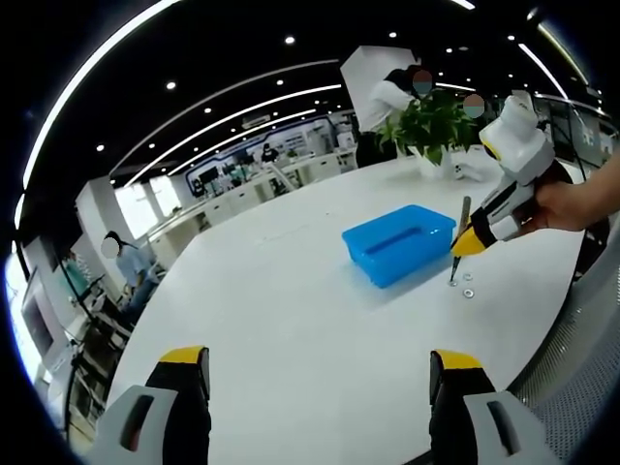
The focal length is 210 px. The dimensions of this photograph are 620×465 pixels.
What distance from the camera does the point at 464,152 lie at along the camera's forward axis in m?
0.933

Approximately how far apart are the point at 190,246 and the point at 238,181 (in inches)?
176.96

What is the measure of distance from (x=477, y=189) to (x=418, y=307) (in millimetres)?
491

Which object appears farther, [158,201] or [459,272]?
[158,201]

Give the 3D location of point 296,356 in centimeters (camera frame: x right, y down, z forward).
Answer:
(-3.0, 13.1, 23.0)

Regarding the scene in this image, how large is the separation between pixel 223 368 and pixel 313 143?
3500mm

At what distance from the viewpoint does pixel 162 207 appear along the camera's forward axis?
427.0 cm

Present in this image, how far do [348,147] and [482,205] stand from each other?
338.3 cm

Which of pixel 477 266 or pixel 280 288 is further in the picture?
pixel 280 288

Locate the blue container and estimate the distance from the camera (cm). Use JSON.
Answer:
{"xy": [397, 242], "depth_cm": 36.2}

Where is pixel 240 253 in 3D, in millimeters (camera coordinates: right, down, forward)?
(-236, 7, 568)

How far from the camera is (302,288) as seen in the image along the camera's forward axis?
0.345 metres

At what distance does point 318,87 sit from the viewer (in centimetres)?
363.7

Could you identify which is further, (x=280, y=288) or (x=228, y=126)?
(x=228, y=126)

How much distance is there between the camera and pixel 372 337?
222 millimetres

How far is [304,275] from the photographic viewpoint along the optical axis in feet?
1.232

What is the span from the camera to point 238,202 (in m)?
2.486

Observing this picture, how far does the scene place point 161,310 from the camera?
424 mm

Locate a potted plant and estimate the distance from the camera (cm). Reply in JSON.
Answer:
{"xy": [436, 121], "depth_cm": 46.9}
